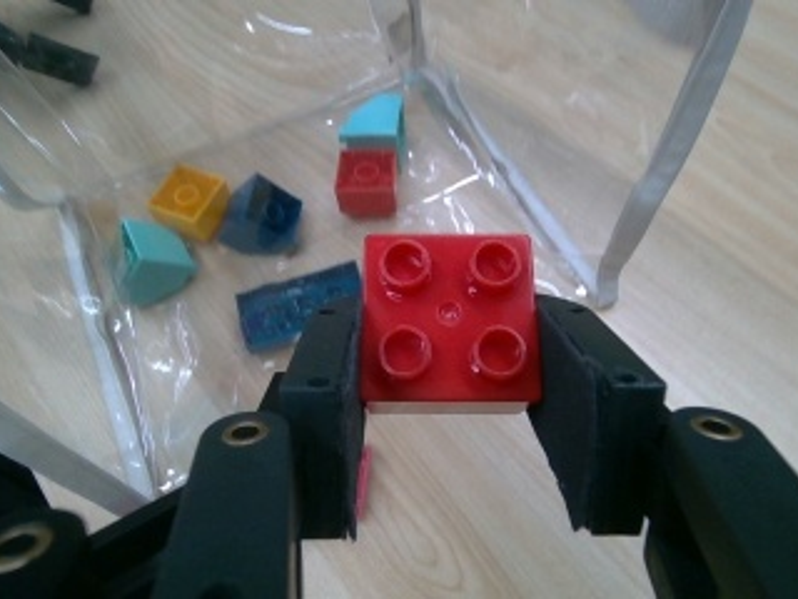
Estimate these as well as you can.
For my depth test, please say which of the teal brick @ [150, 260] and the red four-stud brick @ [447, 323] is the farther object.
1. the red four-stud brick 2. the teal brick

2.

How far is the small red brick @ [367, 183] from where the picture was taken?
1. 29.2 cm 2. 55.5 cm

1.

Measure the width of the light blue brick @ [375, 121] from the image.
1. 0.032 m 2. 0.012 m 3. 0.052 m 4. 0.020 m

1.

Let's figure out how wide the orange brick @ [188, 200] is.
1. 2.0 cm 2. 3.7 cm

2.

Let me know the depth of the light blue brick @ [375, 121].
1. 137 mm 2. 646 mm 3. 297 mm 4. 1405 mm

3.

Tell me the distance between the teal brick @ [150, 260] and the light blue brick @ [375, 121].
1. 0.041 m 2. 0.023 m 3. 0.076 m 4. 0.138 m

4.

